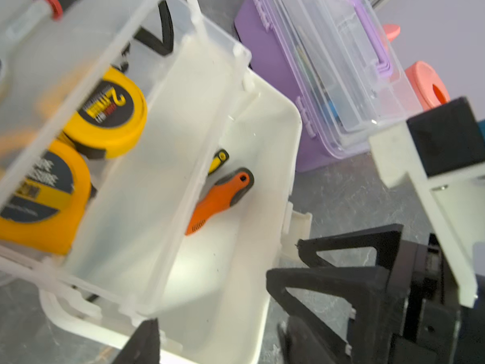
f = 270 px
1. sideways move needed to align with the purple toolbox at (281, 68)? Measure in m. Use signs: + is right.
0.088
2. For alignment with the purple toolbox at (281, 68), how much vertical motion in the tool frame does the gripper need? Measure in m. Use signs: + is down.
-0.050
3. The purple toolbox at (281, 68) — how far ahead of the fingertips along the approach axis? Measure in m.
0.320
